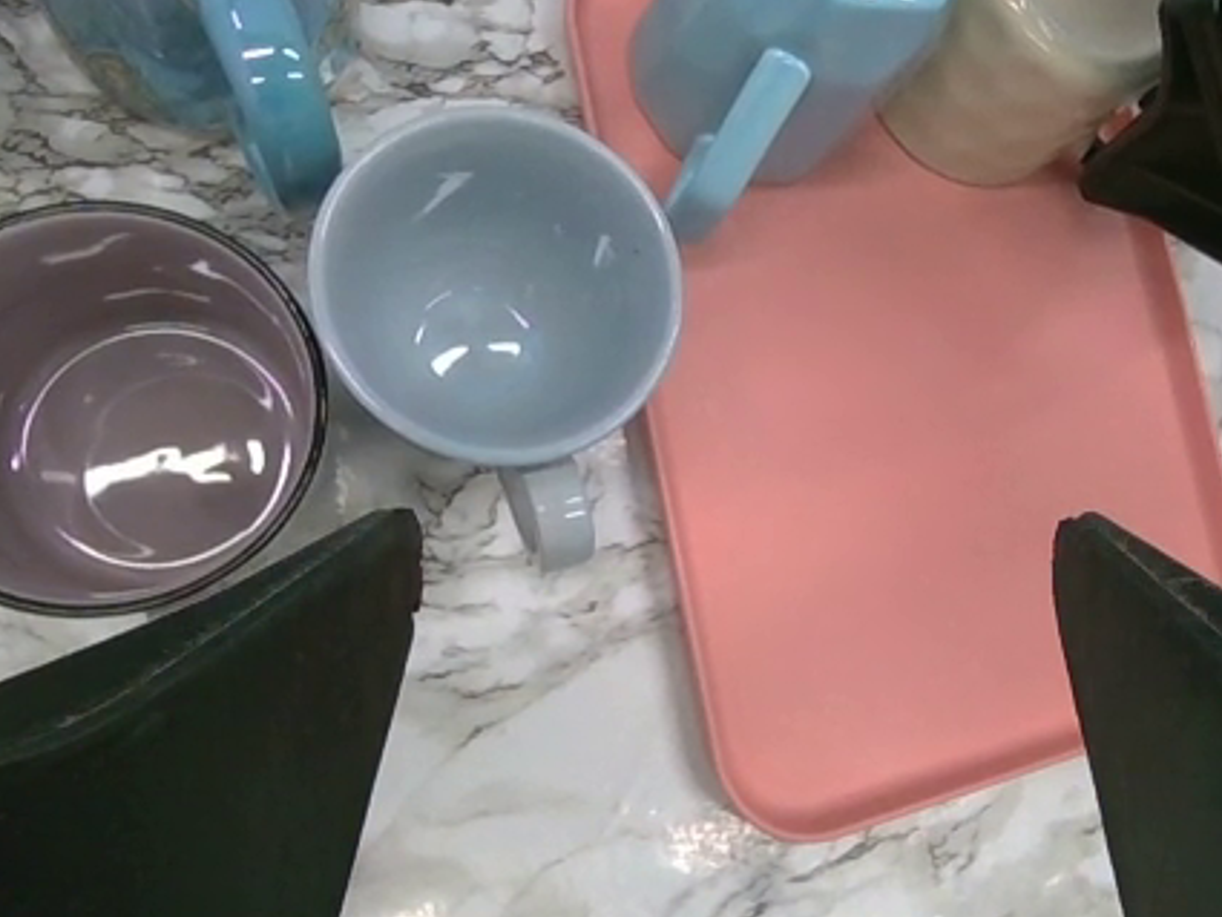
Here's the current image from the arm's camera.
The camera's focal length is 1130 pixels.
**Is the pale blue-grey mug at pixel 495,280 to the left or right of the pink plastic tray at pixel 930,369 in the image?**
Left

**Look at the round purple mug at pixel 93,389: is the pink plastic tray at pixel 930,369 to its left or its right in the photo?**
Right

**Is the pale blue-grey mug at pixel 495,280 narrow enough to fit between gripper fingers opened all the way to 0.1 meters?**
Yes

